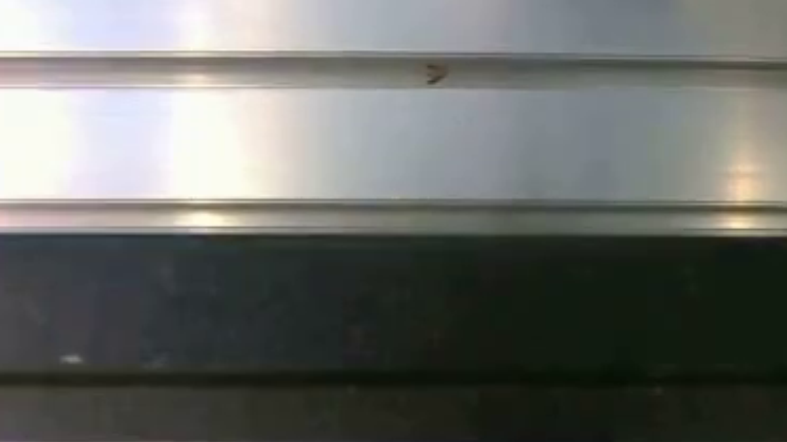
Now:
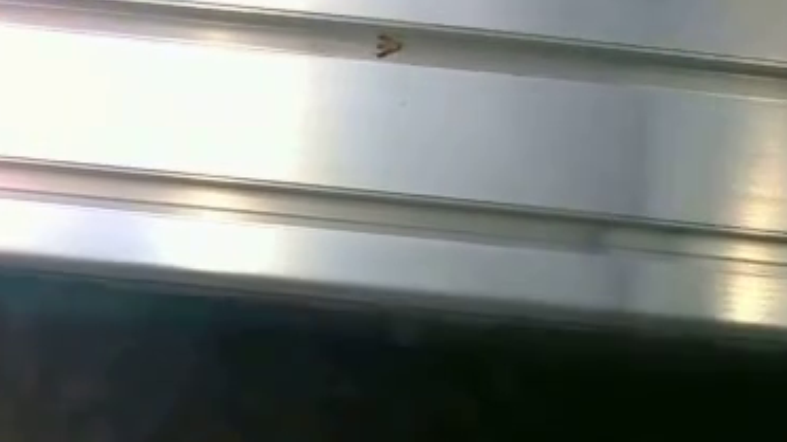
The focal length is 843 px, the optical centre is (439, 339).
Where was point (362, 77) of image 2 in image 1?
[420, 102]
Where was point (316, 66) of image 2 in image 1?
[380, 97]
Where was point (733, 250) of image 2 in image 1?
[747, 220]
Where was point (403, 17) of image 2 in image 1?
[440, 49]
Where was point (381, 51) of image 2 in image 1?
[431, 79]
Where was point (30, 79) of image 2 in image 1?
[129, 131]
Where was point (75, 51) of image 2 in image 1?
[165, 104]
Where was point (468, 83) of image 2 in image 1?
[507, 100]
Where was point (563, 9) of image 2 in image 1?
[583, 29]
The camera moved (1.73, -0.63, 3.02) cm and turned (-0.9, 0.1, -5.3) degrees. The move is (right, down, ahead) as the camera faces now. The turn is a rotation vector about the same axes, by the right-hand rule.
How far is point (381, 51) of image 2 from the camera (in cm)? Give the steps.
Match in image 1: (431, 79)
Lens distortion: small
Corrected for the turn = (431, 79) rotated by (0.9, -0.1, 5.3) degrees = (454, 65)
Disparity in x = 454 - 381 = 73 px
Pixels from centre = 454 - 439 = 15 px
Depth = (focal length * move right - pixels from centre * move ahead) / disparity = (843 * 1.73 - 15 * 3.02) / 73 = (1458.39 - 45.3) / 73 = 1413.09 / 73 = 19.4 cm
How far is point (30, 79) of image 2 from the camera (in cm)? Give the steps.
Match in image 1: (129, 131)
Lens distortion: small
Corrected for the turn = (129, 131) rotated by (0.9, -0.1, 5.3) degrees = (147, 89)
Disparity in x = 147 - 30 = 117 px
Pixels from centre = 147 - 439 = -292 px
Depth = (focal length * move right - pixels from centre * move ahead) / disparity = (843 * 1.73 - (-292) * 3.02) / 117 = (1458.39 - (-881.84)) / 117 = 2340.23 / 117 = 20.0 cm
